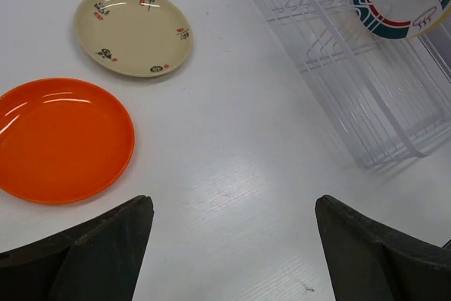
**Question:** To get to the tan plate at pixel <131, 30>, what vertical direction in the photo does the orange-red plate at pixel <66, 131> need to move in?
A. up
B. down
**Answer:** A

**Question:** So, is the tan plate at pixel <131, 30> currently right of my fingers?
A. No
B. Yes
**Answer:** A

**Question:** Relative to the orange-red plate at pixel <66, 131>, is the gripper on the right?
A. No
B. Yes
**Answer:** B

